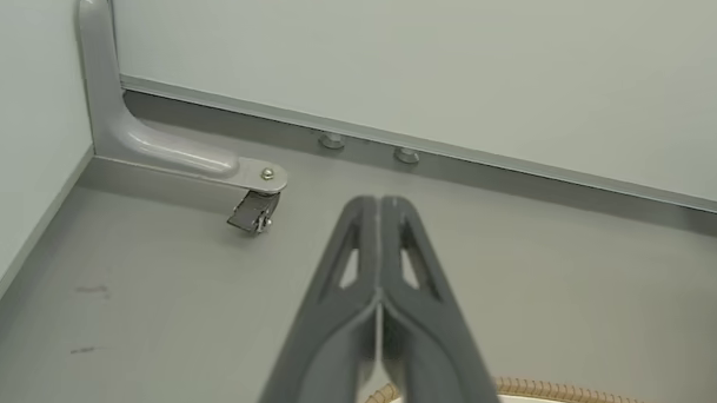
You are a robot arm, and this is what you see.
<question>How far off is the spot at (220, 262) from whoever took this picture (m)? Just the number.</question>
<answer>0.644</answer>
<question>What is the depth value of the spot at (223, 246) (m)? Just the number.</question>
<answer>0.659</answer>
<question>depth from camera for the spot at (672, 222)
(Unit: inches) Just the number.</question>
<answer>34.2</answer>
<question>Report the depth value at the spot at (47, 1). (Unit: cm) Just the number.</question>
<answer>44.3</answer>
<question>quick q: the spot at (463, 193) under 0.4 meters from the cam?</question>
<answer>No.</answer>
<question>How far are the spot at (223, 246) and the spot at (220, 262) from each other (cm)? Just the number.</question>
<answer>2.2</answer>
